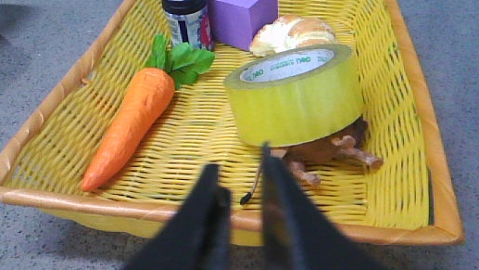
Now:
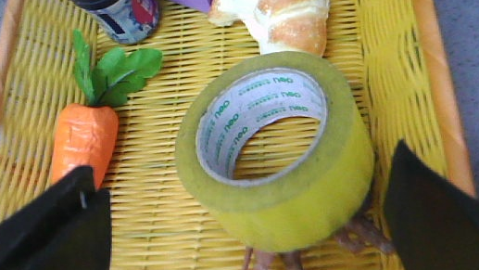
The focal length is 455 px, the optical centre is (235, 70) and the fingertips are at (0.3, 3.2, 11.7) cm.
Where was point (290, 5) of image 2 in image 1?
[311, 31]
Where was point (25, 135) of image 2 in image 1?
[108, 82]
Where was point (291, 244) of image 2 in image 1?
[300, 132]
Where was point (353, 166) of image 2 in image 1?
[348, 82]
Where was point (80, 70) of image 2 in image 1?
[155, 55]
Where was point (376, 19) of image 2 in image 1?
[369, 56]
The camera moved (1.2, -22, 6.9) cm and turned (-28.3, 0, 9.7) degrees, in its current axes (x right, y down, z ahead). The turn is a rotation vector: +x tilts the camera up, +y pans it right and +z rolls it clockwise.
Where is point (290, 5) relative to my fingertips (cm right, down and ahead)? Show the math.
Same point in image 1: (311, 31)
Lens distortion: small
With the camera's turn undone = (311, 31) rotated by (28.3, 0, -9.7) degrees = (295, -243)
Parallax in y = -243 - 5 = -248 px
Pixels from centre = -243 - 70 = -313 px
Depth = (focal length * move down - pixels from centre * move ahead) / parallax = (455 * (-22) - (-313) * 6.9) / (-248) = (-10010 - (-2159.7)) / (-248) = -7850.3 / (-248) = 31.7 cm
Right of the camera = (x - centre x) * depth / focal length = (290 - 235) * 31.7 / 455 = 3.8 cm
Down from the camera = (y - centre y) * depth / focal length = (5 - 70) * 31.7 / 455 = -4.5 cm
From the fingertips = (right, down, depth) - fingertips = (3.8, -4.5, 31.7) - (0.3, 3.2, 11.7) = (3.5, -7.7, 20.0) cm
If I closed now, would that point be between the fingertips? no
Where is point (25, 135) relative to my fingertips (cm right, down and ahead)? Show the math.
Same point in image 1: (108, 82)
Lens distortion: small
With the camera's turn undone = (108, 82) rotated by (28.3, 0, -9.7) degrees = (78, -133)
Parallax in y = -133 - 135 = -268 px
Pixels from centre = -133 - 70 = -203 px
Depth = (focal length * move down - pixels from centre * move ahead) / parallax = (455 * (-22) - (-203) * 6.9) / (-268) = (-10010 - (-1400.7)) / (-268) = -8609.3 / (-268) = 32.1 cm
Right of the camera ~ -14.6 cm
Down from the camera ~ 4.5 cm
From the fingertips = (right, down, depth) - fingertips = (-14.6, 4.5, 32.1) - (0.3, 3.2, 11.7) = (-14.9, 1.3, 20.4) cm
If I closed now, would that point be between the fingertips? no
